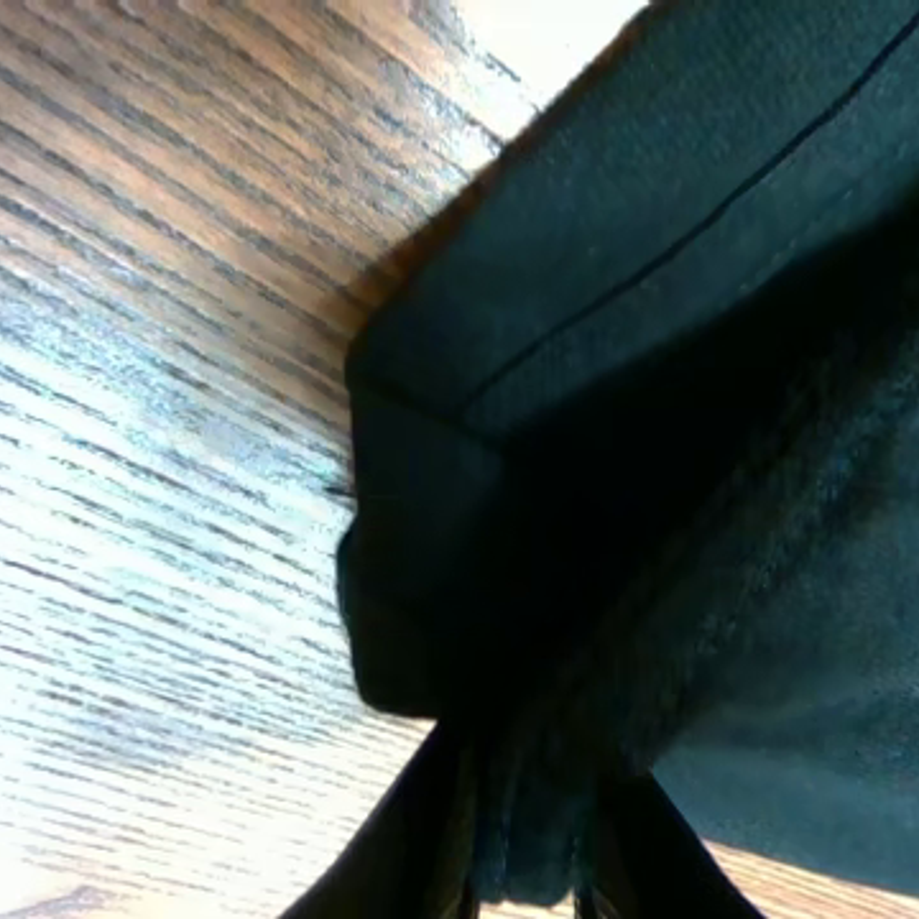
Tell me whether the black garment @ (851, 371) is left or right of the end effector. right
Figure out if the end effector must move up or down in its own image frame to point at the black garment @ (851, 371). up
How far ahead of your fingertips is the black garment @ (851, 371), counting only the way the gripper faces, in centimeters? 2.2
